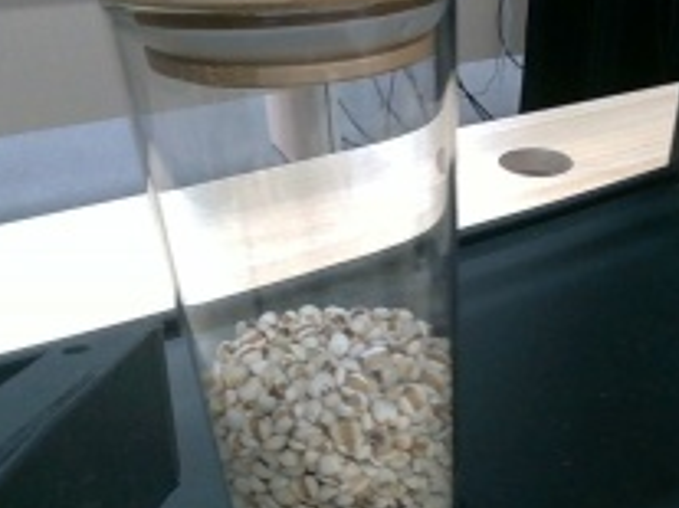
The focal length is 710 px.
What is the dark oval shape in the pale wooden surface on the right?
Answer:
It is a round hole in the wood.
What's the straight distance from the spot at pixel (332, 162) over to the tall jar at (309, 290)?
Answer:
Around 2.6 centimeters.
What is the distance between the camera and the tall jar at (309, 290)?
Answer:
Close to 13.9 centimeters.
the depth at the spot at pixel (119, 319)?
Answer:
33.5 centimeters, roughly.
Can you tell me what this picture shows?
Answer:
A clear jar with a wooden lid, partly filled with pale grains, stands in front of a light wooden surface, with dark parts on either side and some cables in the background.
I'm trying to figure out if the spot at pixel (227, 404) or the spot at pixel (332, 162) is closer to the camera. Which?
Answer:
Looks like the spot at pixel (332, 162).
